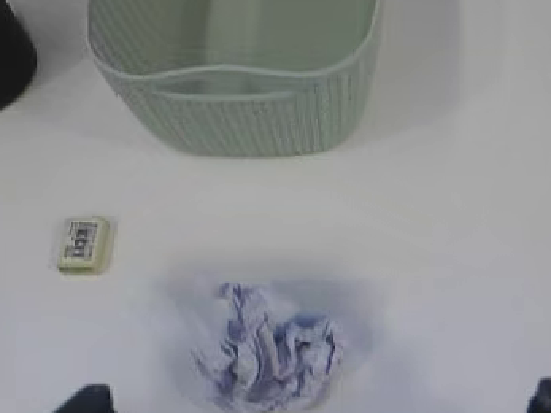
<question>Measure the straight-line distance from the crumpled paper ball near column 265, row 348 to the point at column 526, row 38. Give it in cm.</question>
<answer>26.2 centimetres</answer>
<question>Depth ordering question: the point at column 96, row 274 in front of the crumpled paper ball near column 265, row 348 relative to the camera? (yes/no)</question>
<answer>no</answer>
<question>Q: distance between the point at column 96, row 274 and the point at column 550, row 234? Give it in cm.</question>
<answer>24.9 centimetres</answer>
